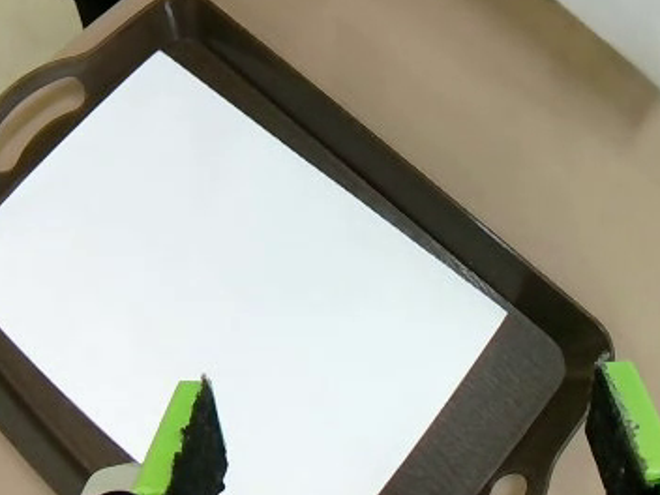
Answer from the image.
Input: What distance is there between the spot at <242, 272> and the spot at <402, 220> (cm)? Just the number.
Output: 10.6
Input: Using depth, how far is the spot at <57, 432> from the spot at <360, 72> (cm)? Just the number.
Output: 31.4
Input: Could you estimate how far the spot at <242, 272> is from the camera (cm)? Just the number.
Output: 41.4
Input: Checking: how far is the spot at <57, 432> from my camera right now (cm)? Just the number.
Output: 37.8
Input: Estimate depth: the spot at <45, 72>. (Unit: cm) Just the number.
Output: 41.8
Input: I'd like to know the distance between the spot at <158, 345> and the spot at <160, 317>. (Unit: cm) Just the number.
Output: 1.7
